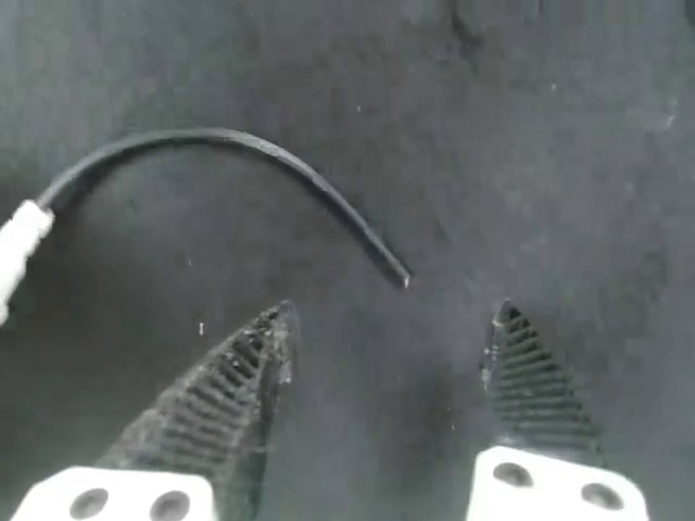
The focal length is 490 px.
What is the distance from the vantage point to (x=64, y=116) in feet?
0.473

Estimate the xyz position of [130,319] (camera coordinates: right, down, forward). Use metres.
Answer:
(-0.065, 0.020, 0.153)

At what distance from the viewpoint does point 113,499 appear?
7.1 centimetres

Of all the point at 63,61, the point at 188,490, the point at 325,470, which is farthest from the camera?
the point at 325,470

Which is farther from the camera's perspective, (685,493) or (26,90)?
(685,493)

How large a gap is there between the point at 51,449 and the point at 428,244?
0.449 ft

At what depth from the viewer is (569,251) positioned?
0.155 meters

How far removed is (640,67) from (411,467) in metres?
0.144

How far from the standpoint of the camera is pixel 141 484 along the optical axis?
0.241 ft

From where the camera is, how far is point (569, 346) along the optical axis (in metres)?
0.160

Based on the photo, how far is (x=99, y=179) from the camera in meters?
0.147

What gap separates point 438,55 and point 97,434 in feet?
0.518

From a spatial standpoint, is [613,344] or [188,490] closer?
[188,490]

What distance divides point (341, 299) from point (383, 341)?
19mm

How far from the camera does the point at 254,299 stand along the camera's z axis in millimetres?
154

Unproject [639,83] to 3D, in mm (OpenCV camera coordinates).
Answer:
(90, -51, 149)

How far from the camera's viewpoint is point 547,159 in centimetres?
15.1

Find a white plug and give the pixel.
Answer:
[12,261]
